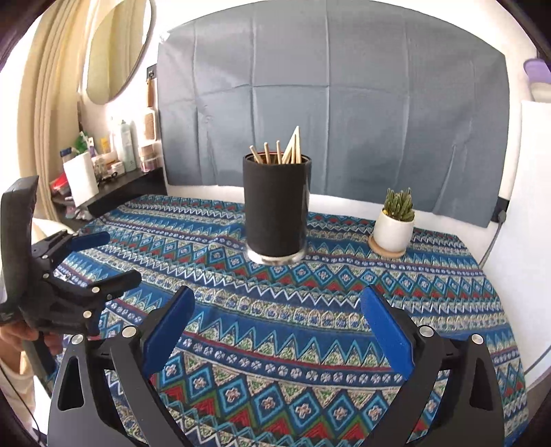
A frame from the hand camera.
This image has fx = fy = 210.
Hey, which is nearer the camera, the small potted cactus or the black cylindrical utensil holder?
(A) the black cylindrical utensil holder
(B) the small potted cactus
(A) the black cylindrical utensil holder
Jaw opening for the black cylindrical utensil holder?
(A) 0.221 meters
(B) 0.098 meters
(C) 0.147 meters
(D) 0.333 meters
(B) 0.098 meters
I want to know how far the cloth at (278, 359) is from the camera.
(A) 0.428 meters
(B) 0.045 meters
(C) 0.095 meters
(D) 0.202 meters
(D) 0.202 meters
